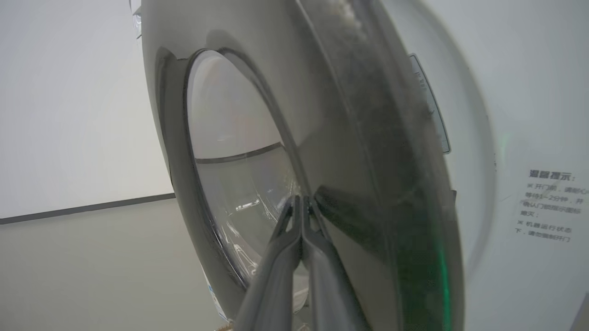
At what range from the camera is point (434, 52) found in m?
0.141

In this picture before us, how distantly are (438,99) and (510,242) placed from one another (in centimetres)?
10.1

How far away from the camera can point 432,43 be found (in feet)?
0.457

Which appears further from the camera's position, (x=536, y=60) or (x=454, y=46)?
(x=454, y=46)

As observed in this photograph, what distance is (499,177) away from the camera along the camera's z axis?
0.131m

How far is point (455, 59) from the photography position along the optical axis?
0.433 feet

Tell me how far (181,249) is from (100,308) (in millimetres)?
280

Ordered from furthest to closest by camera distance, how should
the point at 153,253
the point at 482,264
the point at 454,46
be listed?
the point at 153,253 → the point at 482,264 → the point at 454,46

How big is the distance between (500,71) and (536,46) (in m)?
0.018

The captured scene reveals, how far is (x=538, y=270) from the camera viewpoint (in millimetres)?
130

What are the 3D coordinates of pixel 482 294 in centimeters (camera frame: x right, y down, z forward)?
(13.3, 9.3, 15.5)

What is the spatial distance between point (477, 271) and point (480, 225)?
0.034 metres

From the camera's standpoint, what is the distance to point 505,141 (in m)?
0.124

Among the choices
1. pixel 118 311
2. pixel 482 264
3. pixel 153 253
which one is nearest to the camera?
pixel 482 264

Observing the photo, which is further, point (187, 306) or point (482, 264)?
point (187, 306)

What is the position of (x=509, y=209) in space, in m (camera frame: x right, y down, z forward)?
(0.129, 0.027, 0.132)

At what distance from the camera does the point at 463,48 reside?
12.4 centimetres

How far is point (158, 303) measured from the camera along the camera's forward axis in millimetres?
634

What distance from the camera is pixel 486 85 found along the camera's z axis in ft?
0.402

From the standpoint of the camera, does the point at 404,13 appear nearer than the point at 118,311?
Yes

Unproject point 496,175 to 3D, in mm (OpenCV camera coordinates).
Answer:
(121, 6, 132)

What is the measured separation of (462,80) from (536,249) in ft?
0.367

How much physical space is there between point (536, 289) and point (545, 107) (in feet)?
0.373
